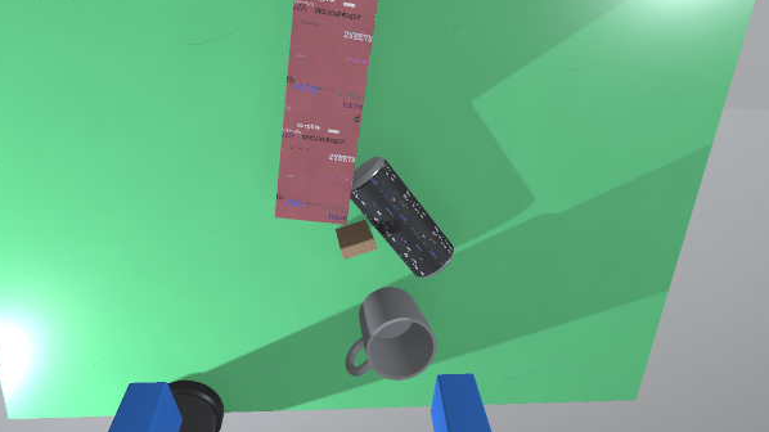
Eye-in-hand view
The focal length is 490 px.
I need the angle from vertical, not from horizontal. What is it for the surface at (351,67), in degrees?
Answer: 90 degrees
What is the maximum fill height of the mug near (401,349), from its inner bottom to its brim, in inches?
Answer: 3 in
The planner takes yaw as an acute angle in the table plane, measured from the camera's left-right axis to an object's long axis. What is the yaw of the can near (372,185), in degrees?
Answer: 52 degrees
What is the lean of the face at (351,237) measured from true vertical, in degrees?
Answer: 0 degrees
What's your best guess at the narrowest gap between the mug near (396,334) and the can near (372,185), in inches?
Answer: 1 in
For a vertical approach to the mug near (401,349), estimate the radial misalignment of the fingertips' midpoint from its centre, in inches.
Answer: 9 in
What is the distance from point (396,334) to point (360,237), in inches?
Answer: 6 in
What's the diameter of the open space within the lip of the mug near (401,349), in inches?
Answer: 3 in
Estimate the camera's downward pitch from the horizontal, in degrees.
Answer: 71 degrees
